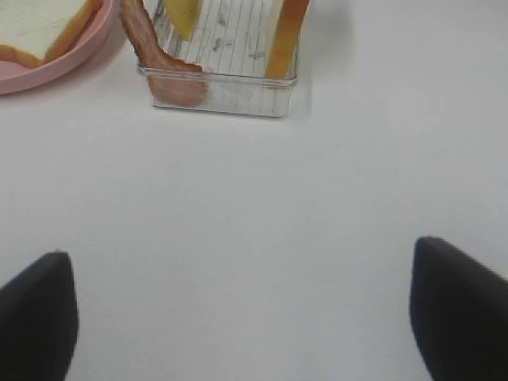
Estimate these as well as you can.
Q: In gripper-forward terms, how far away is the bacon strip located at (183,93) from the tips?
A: 13.6 in.
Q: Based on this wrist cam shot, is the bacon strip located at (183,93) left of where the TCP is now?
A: Yes.
